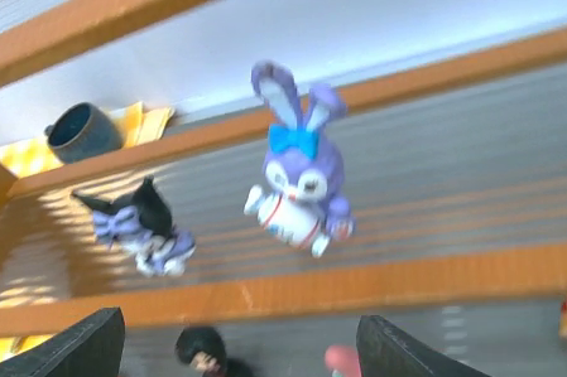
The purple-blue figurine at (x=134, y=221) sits 11.4cm from the gripper's fingertips.
